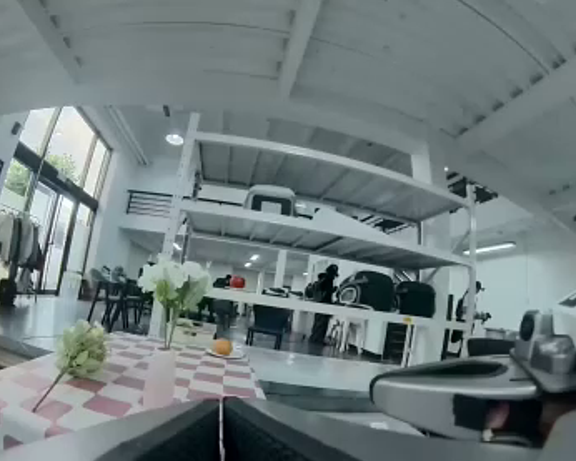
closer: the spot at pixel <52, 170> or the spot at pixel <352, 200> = The spot at pixel <352, 200>.
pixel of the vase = <158, 380>
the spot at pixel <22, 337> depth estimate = 128 centimetres.
